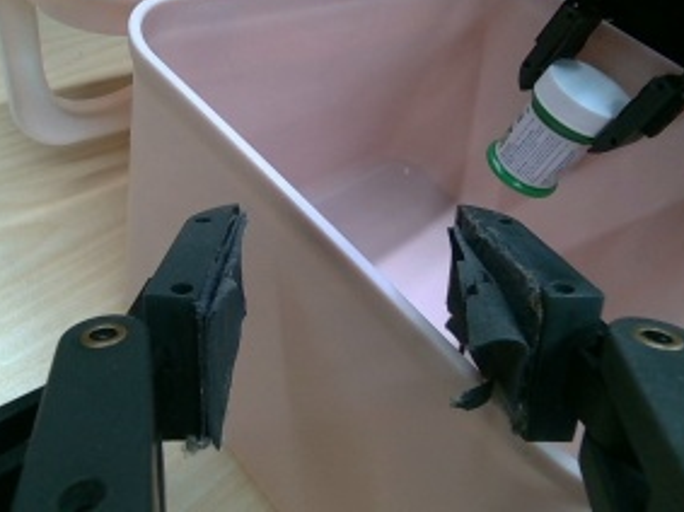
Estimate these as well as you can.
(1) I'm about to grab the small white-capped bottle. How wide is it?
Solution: 32 millimetres wide.
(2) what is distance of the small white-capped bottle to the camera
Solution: 220 millimetres from the camera.
